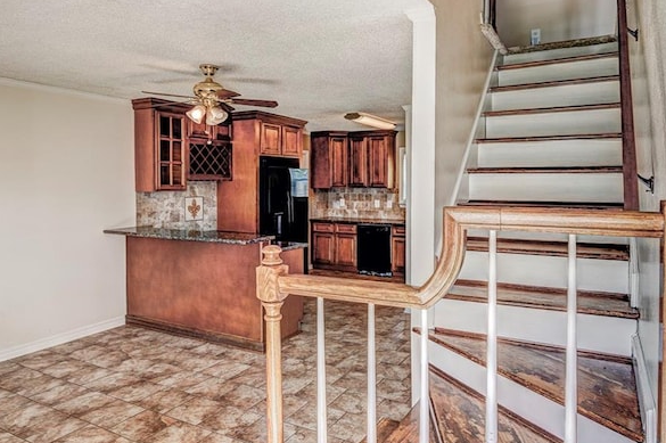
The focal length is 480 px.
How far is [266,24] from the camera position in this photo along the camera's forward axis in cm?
272

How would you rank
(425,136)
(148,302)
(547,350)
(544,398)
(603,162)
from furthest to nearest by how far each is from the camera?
(148,302), (603,162), (425,136), (547,350), (544,398)

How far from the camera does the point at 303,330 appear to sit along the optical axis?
16.1 ft

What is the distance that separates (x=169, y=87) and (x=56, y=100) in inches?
40.0

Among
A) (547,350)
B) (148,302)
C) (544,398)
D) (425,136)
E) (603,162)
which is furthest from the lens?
(148,302)

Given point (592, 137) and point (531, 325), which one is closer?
point (531, 325)

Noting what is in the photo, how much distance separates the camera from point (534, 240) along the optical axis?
2.77 metres

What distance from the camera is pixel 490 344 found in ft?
4.09

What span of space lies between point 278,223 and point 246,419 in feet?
12.0

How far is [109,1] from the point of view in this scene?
238 cm

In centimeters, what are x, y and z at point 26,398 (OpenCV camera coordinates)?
(-214, 123, 343)

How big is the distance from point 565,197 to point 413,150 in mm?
1124

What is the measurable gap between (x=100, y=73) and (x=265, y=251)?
3128mm

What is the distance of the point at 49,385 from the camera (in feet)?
11.9

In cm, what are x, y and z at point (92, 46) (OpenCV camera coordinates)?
(-154, -113, 314)

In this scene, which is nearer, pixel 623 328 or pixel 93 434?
pixel 623 328

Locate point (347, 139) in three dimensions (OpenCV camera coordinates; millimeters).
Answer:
(244, -1343, 7914)

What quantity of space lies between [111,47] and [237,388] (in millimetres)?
2486

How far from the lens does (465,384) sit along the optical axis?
85.5 inches

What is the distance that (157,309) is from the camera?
5010 mm

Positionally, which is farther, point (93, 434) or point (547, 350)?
point (93, 434)

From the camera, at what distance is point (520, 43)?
511 cm

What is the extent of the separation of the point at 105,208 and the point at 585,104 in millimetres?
4470
